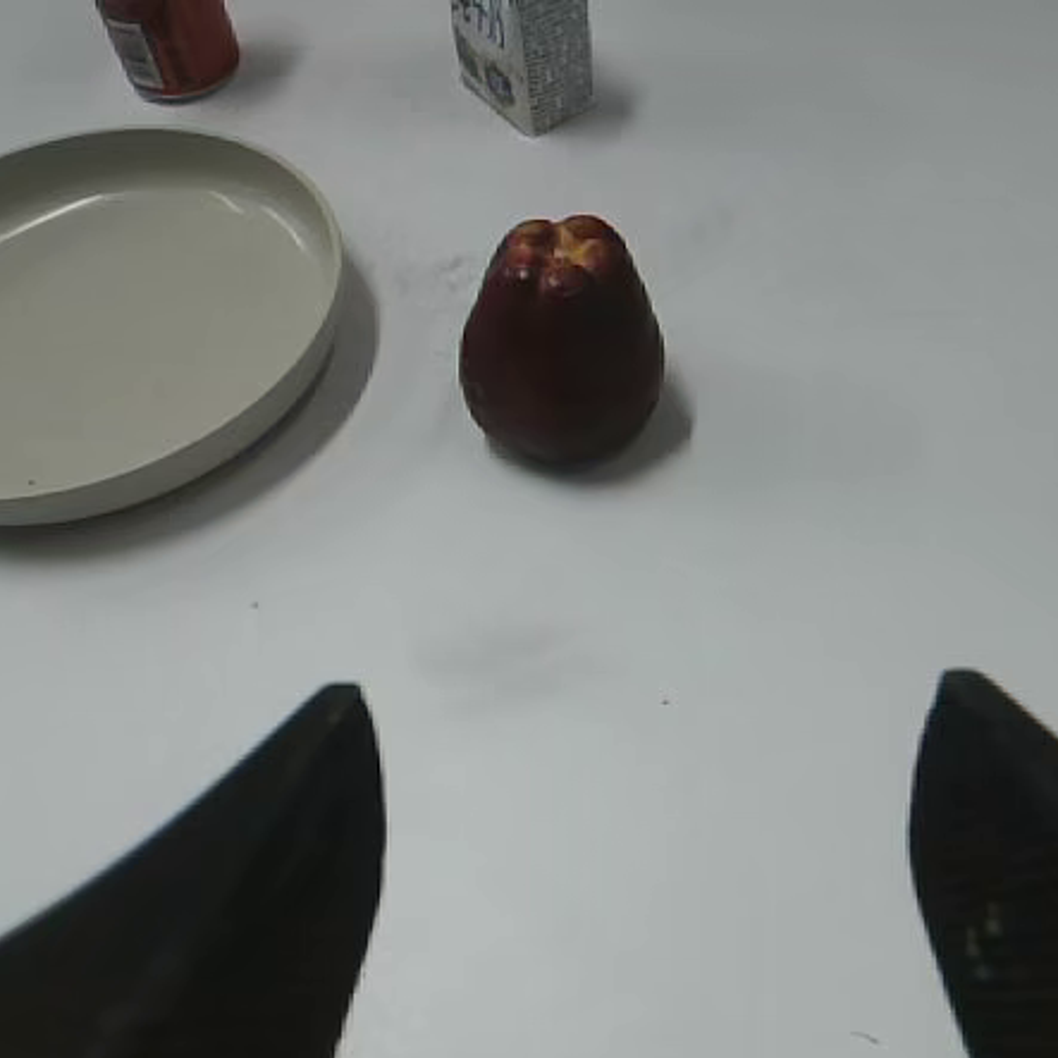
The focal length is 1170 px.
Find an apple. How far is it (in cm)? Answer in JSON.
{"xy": [560, 368], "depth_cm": 37.4}
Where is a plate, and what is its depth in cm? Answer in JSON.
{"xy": [120, 297], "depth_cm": 47.5}
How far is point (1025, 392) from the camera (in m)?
0.427
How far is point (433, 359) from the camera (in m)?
0.466
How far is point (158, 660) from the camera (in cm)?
38.9
